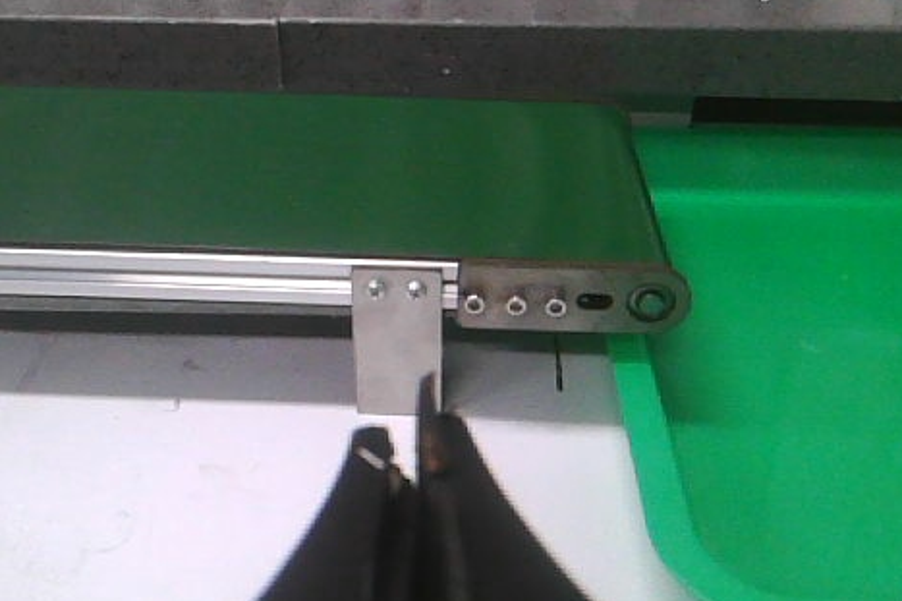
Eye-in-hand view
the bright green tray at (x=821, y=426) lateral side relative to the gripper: Right
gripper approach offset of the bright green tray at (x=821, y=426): 217mm
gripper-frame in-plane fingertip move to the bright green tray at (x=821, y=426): Right 157mm, then down 124mm
